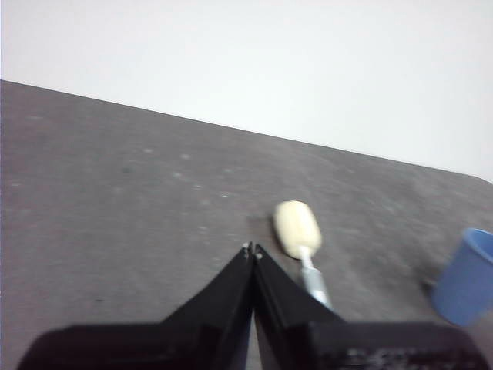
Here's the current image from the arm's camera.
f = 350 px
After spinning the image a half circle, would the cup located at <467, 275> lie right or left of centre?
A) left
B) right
A) left
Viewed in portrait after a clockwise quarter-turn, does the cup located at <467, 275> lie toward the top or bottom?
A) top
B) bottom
B) bottom
